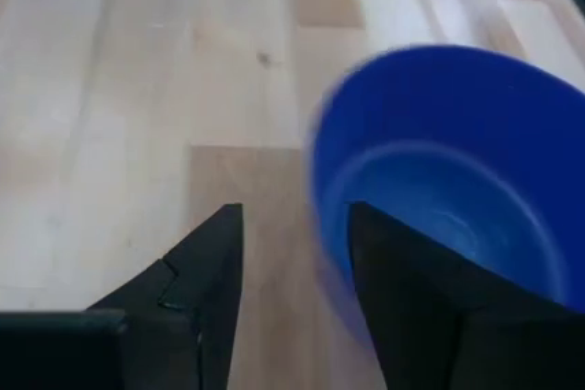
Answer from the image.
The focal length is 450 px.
The blue bowl at (462,141) appears at a camera distance of 0.183 metres.
The left-right offset of the blue bowl at (462,141) with respect to the end effector is 0.074 metres right.
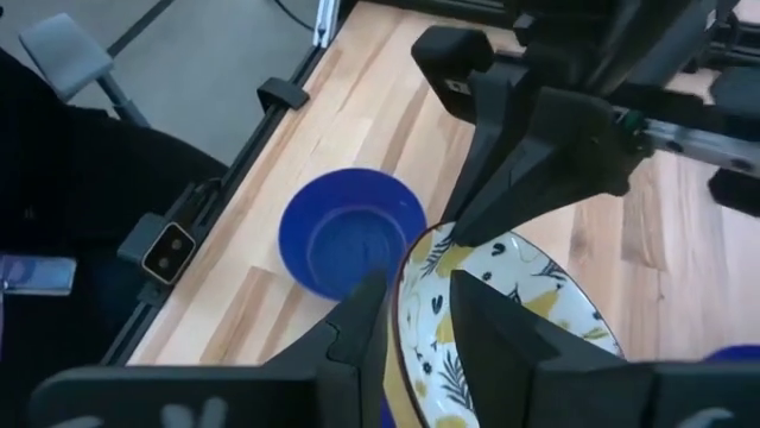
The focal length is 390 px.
The pear-print bowl at (505,262) appears at a camera distance of 0.190 metres.
The left-right offset of the pear-print bowl at (505,262) with respect to the end effector is 0.050 metres right.
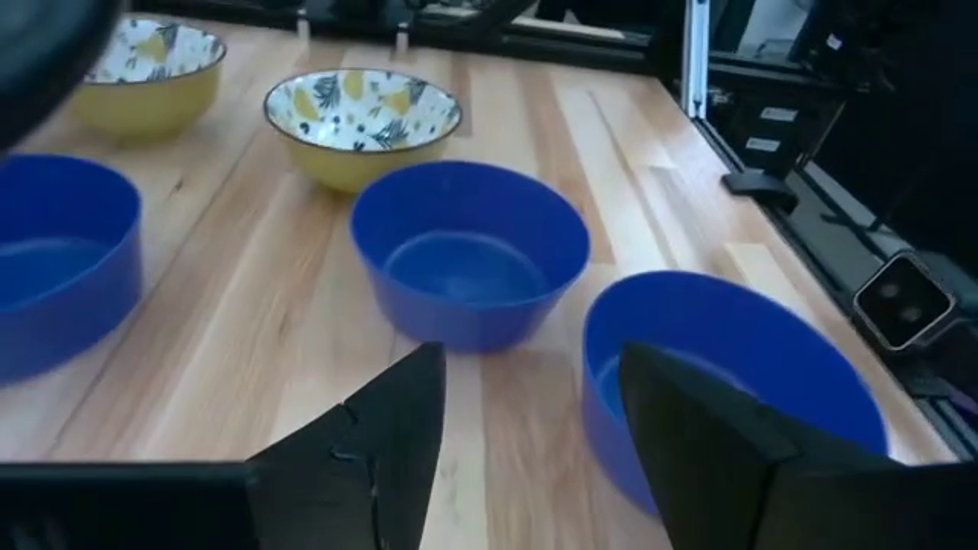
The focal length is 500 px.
The blue bowl at (469,237) appears at a camera distance of 0.311 metres.
The left-right offset of the blue bowl at (469,237) with respect to the end effector is 0.025 metres left.
